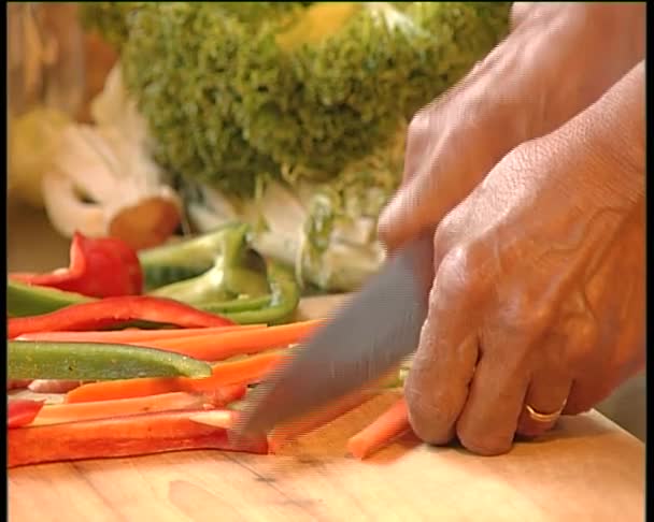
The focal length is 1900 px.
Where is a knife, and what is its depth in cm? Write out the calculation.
Position in the image: (350, 344)
Endpoints: (236, 434), (431, 269)
Apparent span = √((431 − 236)² + (434 − 269)²) = 255 px
Real span ≈ 12.1 cm
Depth = focal length × real span / apparent span = 1900 × 12.1 / 255 = 90.2 cm
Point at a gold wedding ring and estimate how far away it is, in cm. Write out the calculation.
Position in the image: (544, 416)
Endpoints: (527, 412), (563, 410)
Apparent span = √((563 − 527)² + (412 − 410)²) = 36 px
Real span ≈ 1.6 cm
Depth = focal length × real span / apparent span = 1900 × 1.6 / 36 = 84.4 cm
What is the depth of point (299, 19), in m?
1.240
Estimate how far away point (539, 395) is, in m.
0.853
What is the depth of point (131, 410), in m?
0.903
